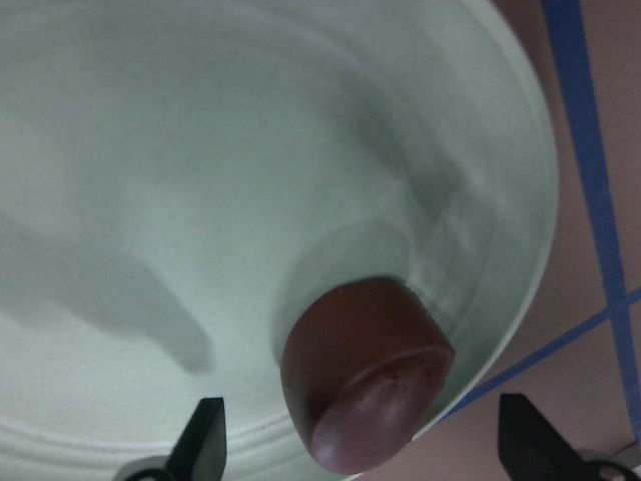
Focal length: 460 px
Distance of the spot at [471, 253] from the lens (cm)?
It's roughly 14.5 centimeters from the lens.
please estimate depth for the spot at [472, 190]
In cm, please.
13.0 centimeters.
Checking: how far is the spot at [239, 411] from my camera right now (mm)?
Roughly 171 millimeters from the viewpoint.
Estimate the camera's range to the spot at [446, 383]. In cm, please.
It's 16.5 centimeters away.
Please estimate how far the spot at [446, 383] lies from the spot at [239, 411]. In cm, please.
Roughly 7.6 centimeters.
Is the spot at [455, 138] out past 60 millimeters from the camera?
yes
